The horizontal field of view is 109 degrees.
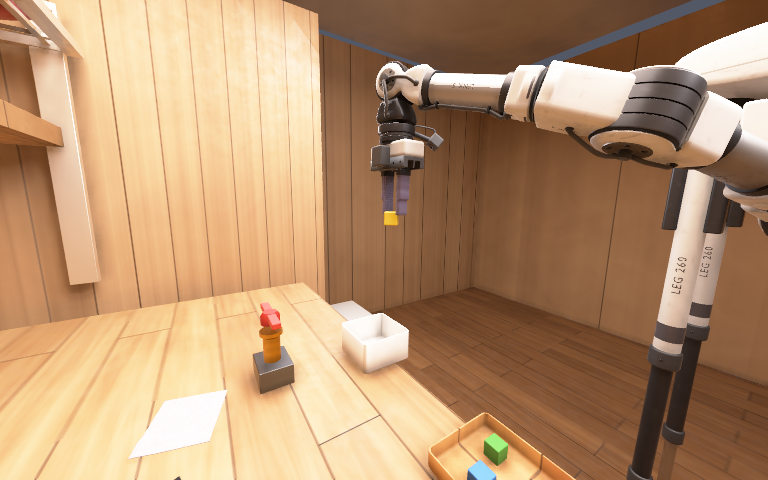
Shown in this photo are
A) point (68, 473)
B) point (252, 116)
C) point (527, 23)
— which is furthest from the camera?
point (527, 23)

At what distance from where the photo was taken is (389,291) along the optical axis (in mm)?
2863

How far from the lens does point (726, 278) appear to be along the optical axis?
1.83m

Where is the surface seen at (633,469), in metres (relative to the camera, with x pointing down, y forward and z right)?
(0.597, 0.720, 0.649)

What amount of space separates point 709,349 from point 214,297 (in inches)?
121.87

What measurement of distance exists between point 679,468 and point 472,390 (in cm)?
88.7

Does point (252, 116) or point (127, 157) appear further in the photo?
point (252, 116)

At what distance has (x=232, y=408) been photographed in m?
0.53

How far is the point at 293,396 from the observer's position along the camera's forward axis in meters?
0.56

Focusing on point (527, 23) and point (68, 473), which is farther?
point (527, 23)

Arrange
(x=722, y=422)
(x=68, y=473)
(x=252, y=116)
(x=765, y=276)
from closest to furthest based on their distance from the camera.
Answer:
(x=68, y=473)
(x=252, y=116)
(x=722, y=422)
(x=765, y=276)

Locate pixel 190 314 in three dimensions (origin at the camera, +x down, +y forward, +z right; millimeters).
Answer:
(255, 945, -661)

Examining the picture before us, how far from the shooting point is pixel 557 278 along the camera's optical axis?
107.27 inches

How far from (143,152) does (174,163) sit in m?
0.10

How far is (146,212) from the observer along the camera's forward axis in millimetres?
1060

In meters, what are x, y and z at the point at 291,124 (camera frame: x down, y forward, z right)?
(-0.544, 1.301, -0.435)

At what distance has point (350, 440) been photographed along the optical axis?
0.46 meters

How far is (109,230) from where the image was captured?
1.01m

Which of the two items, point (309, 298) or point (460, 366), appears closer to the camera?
point (309, 298)

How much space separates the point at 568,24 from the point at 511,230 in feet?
6.02

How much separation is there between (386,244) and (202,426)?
7.607 feet

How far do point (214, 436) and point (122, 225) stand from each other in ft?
3.17

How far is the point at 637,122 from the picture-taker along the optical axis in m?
0.31
